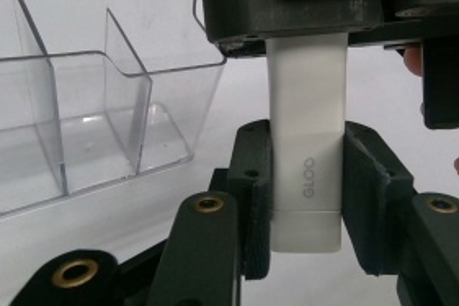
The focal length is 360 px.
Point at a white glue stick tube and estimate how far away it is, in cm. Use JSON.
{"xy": [306, 59], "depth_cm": 8.8}
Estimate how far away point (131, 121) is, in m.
0.183
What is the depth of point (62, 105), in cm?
15.1
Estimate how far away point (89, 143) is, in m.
0.179
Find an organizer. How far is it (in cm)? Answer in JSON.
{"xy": [79, 64], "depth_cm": 13.9}
